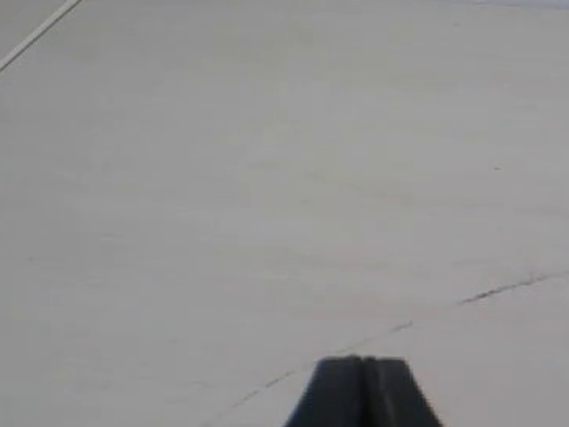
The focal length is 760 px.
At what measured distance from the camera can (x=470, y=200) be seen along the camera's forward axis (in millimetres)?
427

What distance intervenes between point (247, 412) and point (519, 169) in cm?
22.9

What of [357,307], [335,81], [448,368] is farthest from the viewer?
[335,81]

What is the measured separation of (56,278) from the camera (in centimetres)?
39.7

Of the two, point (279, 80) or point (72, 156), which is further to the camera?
point (279, 80)

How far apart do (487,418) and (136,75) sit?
368 mm

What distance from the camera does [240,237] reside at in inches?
16.27

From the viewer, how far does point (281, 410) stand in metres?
0.321

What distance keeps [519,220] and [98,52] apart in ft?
1.155

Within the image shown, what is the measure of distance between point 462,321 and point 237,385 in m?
0.107

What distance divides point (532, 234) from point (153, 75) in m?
0.301

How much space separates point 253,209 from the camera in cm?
43.2

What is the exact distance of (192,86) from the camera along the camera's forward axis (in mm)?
550

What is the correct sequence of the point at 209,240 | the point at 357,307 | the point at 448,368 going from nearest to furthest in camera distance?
the point at 448,368
the point at 357,307
the point at 209,240

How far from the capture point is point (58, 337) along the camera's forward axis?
0.364 metres

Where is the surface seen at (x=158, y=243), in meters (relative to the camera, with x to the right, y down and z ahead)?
(-0.066, 0.016, 0.413)

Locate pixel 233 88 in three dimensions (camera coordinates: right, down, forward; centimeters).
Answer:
(-3.6, -8.8, 54.5)

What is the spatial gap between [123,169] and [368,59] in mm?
206

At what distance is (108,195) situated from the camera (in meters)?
0.451

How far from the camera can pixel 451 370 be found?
0.331m

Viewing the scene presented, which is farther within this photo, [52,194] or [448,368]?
[52,194]

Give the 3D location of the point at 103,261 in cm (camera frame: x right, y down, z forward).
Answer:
(-9.2, 2.4, 40.5)
